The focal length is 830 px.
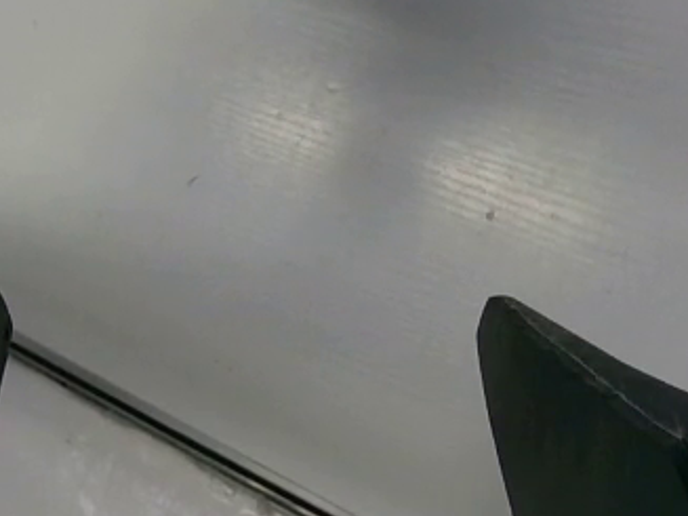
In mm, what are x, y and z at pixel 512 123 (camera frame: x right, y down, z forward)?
(68, -55, 338)

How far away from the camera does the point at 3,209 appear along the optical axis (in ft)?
1.47

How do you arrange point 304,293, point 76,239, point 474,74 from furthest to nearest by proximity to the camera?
point 76,239
point 304,293
point 474,74

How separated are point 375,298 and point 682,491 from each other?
0.912 ft

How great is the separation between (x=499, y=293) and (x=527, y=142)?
0.202 ft

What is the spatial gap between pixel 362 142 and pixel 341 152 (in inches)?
0.42

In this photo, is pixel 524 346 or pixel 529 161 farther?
pixel 529 161

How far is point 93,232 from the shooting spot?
420 millimetres

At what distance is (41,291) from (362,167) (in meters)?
0.19

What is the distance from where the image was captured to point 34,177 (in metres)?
0.44

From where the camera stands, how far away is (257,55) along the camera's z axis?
1.277 feet

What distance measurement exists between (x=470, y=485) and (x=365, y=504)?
0.05 m

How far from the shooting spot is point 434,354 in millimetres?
344

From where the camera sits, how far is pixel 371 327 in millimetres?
355

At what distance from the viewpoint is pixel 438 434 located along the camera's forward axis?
34.0 cm

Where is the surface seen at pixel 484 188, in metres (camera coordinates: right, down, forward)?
(0.057, -0.029, 0.341)

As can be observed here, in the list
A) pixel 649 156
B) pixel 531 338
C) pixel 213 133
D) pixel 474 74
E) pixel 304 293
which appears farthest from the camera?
pixel 213 133

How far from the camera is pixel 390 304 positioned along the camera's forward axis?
1.159 ft

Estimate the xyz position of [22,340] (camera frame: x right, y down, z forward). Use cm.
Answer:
(-17.3, 4.4, 43.4)

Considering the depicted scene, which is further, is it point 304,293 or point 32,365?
point 32,365

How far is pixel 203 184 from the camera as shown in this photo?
1.299 ft

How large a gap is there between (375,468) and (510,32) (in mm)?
188

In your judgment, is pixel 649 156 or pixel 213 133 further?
pixel 213 133
